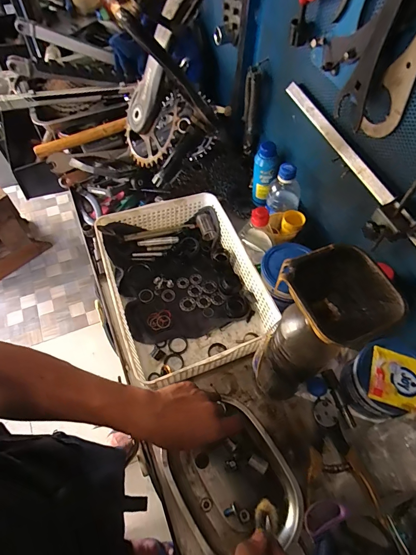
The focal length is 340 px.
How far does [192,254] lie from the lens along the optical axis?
0.690m

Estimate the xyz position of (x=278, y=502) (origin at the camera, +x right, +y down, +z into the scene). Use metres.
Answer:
(0.101, 0.323, 0.485)

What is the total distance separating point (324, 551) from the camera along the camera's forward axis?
443 mm

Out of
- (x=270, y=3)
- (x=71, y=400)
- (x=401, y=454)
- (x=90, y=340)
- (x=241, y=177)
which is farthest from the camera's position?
(x=90, y=340)

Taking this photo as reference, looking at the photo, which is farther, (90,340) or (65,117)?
(90,340)

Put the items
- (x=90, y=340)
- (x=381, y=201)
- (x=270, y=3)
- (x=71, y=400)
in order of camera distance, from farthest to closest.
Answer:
(x=90, y=340) → (x=270, y=3) → (x=381, y=201) → (x=71, y=400)

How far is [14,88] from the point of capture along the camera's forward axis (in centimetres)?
84.0

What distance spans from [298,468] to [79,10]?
1631mm

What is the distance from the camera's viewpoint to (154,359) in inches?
22.55

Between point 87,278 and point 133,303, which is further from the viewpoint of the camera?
point 87,278

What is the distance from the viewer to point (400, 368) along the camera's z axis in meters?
0.487

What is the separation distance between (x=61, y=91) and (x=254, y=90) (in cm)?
45.8

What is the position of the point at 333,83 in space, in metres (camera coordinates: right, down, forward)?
(0.177, -0.272, 0.473)

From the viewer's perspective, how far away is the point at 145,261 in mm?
678

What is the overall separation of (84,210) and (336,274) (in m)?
0.582

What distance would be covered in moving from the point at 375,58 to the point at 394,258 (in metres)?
0.258

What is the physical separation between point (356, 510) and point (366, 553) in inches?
1.90

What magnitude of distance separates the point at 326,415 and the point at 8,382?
0.453 metres

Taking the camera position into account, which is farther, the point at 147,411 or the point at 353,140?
the point at 353,140

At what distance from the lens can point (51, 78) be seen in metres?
0.790

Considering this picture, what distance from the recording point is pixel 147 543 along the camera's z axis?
1098 mm

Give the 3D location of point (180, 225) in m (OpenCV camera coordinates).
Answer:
(-0.059, -0.109, 0.717)

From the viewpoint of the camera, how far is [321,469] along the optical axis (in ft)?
1.639
